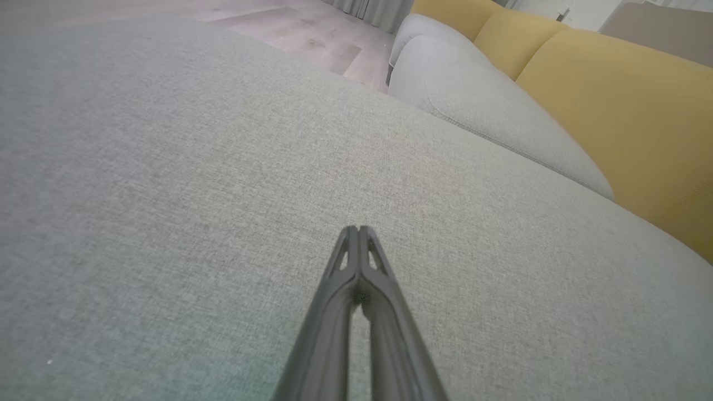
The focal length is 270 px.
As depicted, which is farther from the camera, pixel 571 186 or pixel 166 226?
pixel 571 186

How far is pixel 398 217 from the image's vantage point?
0.619ft

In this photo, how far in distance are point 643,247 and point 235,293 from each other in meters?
0.442

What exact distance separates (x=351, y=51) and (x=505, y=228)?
6.780ft

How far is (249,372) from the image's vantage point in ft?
0.354

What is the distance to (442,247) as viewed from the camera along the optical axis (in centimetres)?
18.4

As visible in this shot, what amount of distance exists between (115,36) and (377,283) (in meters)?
0.346

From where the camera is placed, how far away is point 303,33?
5.962 ft

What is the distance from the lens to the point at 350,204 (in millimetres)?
182

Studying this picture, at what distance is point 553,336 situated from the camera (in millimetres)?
168

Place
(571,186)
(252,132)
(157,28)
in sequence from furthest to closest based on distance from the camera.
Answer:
1. (571,186)
2. (157,28)
3. (252,132)

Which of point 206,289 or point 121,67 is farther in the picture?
point 121,67

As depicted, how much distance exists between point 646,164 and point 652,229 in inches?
15.33

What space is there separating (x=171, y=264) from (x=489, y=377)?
0.546ft

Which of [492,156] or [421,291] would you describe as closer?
[421,291]

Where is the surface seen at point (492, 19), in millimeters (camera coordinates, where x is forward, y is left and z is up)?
(2110, -1085, 1541)

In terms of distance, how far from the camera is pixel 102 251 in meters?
0.116

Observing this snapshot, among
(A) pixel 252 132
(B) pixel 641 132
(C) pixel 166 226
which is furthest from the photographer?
(B) pixel 641 132

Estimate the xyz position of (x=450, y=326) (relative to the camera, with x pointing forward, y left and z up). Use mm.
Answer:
(149, -52, -63)

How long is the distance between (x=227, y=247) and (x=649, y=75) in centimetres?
115.7

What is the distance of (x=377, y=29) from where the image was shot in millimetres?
2974

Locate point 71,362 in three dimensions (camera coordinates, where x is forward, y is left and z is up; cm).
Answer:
(9.1, 10.3, -5.4)

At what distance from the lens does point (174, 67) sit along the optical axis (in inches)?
9.06
